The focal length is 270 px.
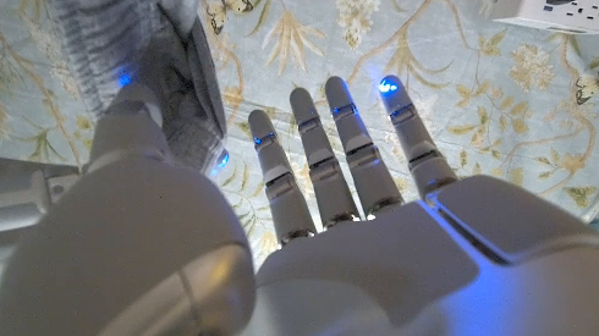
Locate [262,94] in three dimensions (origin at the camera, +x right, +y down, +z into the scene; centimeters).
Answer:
(-7.1, -13.2, 53.2)

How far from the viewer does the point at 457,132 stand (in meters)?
0.512

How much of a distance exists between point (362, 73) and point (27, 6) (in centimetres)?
63.5

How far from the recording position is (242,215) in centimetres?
63.9

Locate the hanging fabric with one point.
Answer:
(138, 18)

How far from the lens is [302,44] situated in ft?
1.605

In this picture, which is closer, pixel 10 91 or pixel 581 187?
pixel 581 187

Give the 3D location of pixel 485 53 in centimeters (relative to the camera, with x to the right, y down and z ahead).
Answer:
(33.1, -18.7, 46.0)

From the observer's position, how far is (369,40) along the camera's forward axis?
47.4 cm

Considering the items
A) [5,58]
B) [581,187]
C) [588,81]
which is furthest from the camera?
[5,58]

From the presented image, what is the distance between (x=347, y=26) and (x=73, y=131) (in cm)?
61.0

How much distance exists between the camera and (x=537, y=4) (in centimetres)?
36.7

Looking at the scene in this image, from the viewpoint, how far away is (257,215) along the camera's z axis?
634 mm

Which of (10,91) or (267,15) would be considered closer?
(267,15)

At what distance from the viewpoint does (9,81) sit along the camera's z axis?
23.32 inches

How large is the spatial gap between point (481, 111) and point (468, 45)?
0.380 ft

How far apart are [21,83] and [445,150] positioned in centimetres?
87.5

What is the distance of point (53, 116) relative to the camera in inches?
23.99
